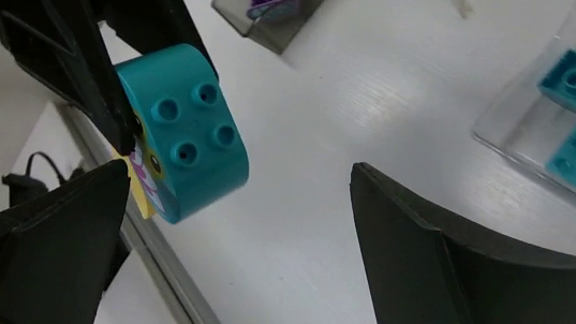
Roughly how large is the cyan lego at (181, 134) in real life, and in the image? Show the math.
Physical span ≈ 5.9 cm
Edge pixels: (148, 53), (209, 203)
Span in the image = √((209 - 148)² + (203 - 53)²) = 162 px
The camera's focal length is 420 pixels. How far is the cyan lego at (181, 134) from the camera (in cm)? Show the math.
Distance = focal length × physical span / span in the image = 420 × 5.9 / 162 = 15.3 cm
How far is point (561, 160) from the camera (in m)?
0.271
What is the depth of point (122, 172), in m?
0.145
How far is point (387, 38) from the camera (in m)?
0.395
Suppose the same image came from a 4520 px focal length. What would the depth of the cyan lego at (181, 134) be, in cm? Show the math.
Distance = focal length × physical span / span in the image = 4520 × 5.9 / 162 = 164.6 cm
